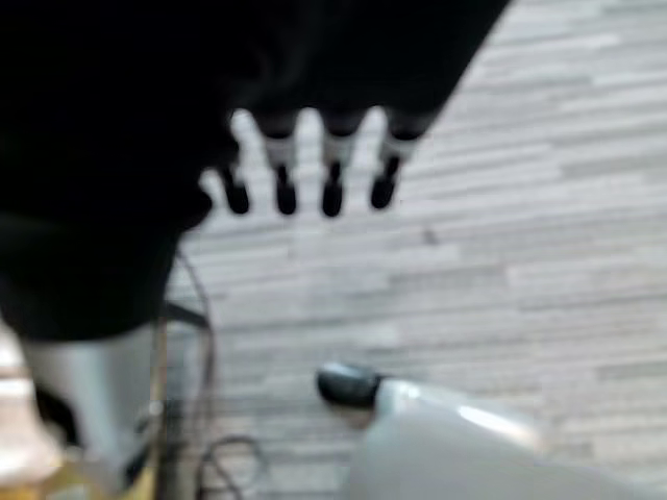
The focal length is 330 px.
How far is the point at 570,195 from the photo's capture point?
0.659m

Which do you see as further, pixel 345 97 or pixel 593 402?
pixel 593 402

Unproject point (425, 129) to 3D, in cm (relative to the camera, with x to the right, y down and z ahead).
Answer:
(3.5, -4.4, 10.8)

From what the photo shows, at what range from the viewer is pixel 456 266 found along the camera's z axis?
0.646 metres

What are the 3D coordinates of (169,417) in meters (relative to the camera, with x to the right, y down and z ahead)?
(-0.285, 0.291, 0.634)

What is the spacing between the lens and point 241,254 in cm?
73.1

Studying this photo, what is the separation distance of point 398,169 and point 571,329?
24.13 inches

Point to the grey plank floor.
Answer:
(522, 207)

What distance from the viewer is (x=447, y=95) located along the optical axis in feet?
0.298

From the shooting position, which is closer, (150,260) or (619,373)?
(150,260)

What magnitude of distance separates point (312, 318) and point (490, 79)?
709 millimetres

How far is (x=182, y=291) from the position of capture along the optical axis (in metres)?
0.724

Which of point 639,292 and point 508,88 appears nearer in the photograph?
point 639,292

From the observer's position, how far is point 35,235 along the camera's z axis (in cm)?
8.2

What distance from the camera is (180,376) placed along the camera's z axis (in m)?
0.659

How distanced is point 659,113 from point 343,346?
0.836 m

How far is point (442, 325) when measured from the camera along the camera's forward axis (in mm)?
612

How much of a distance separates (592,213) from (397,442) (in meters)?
0.671
